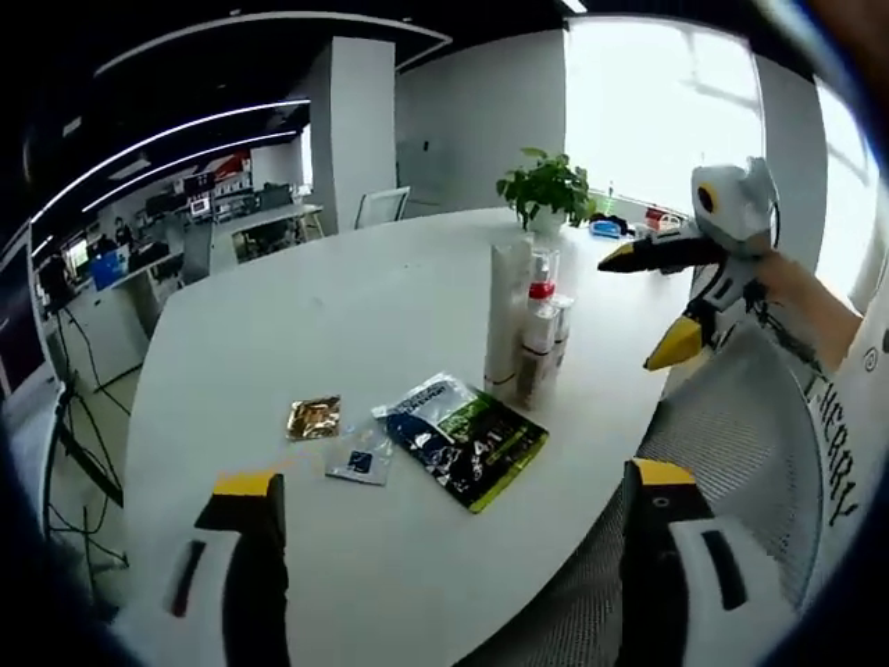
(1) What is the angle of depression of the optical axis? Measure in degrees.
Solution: 32 deg.
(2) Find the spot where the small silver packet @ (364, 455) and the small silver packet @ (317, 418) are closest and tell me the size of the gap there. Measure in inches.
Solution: 0.5 inches.
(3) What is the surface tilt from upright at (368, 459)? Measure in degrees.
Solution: 87 deg.
